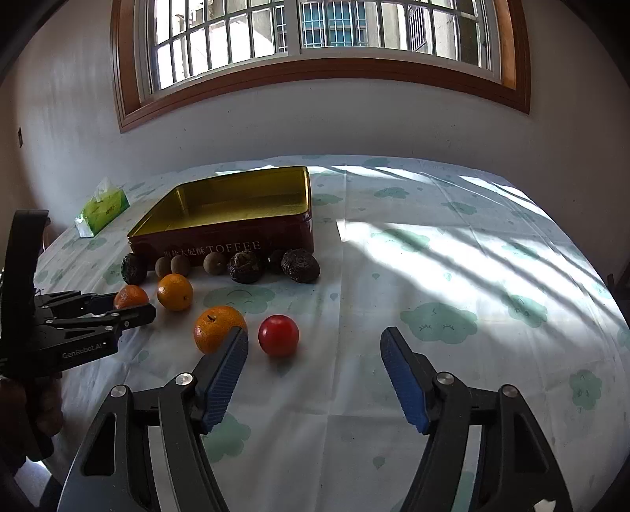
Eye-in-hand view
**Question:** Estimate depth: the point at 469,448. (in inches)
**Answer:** Close to 3.9 in.

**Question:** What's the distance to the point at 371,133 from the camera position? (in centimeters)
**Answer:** Looks like 61.8 cm.

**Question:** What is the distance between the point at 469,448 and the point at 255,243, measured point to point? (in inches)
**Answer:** approx 10.2 in

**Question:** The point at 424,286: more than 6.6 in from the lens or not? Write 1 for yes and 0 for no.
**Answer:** 1

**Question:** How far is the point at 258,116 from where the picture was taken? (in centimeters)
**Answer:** 63.1 cm.

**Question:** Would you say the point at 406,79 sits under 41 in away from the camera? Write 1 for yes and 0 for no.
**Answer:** 1

